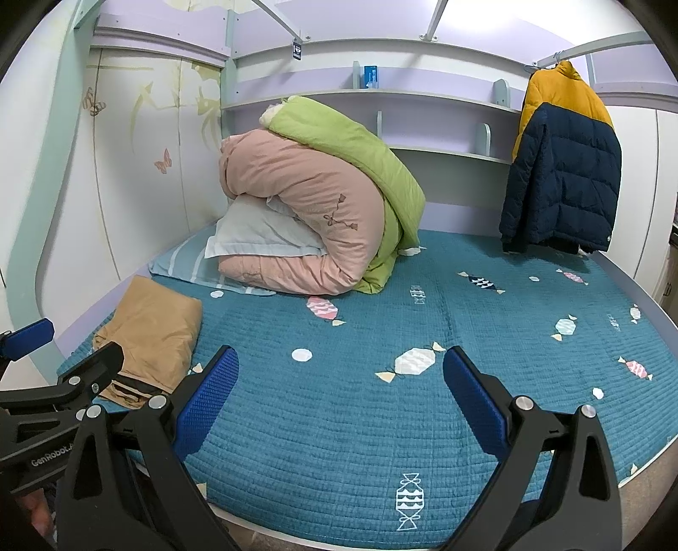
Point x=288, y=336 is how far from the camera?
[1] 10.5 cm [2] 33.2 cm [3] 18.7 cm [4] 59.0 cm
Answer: [4]
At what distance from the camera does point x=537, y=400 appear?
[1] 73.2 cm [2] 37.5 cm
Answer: [2]
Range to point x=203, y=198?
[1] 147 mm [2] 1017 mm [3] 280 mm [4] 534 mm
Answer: [2]
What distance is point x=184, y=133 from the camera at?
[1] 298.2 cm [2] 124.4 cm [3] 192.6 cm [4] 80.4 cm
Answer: [4]
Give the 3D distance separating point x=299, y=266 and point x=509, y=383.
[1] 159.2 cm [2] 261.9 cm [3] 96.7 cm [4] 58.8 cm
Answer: [4]
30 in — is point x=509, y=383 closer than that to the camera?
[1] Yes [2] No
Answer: [1]
